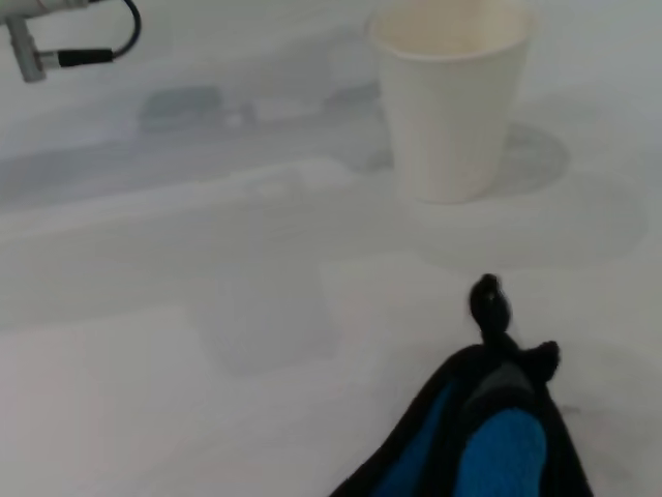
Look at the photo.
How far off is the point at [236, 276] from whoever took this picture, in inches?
about 11.9 inches
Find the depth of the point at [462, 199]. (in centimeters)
about 32.5 centimeters
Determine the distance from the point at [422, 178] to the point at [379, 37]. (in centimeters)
about 7.4 centimeters
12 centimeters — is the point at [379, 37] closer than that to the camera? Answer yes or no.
no
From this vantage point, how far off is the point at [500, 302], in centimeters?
about 27.1 centimeters
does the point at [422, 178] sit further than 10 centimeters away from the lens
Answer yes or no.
yes
